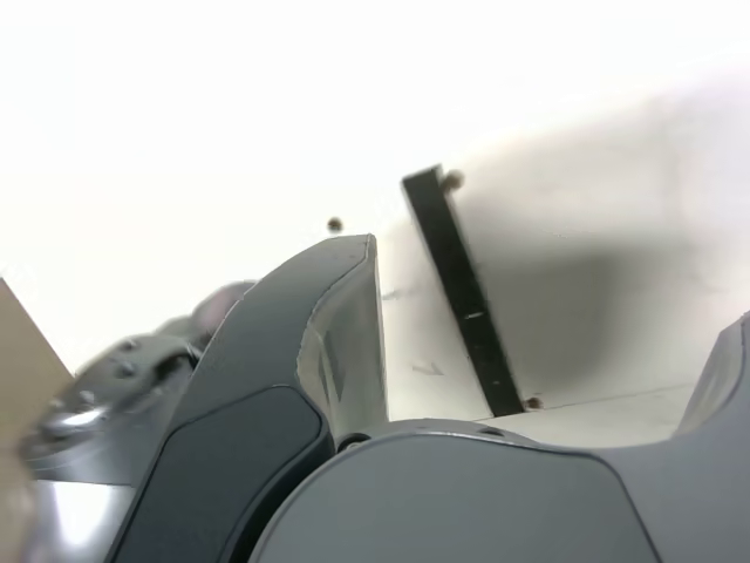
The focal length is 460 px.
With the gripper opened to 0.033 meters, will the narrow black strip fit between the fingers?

Yes

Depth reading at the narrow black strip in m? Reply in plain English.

About 0.222 meters.

